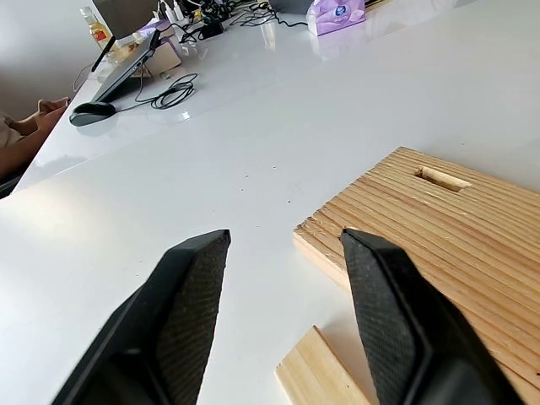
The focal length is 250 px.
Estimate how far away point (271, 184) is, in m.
0.294
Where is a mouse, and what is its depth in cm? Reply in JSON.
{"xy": [89, 113], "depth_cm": 60.2}
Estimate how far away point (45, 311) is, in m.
0.253
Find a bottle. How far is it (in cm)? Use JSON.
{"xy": [99, 33], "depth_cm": 94.9}
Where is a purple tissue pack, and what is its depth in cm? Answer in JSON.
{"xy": [329, 16], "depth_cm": 57.5}
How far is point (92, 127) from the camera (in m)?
0.596
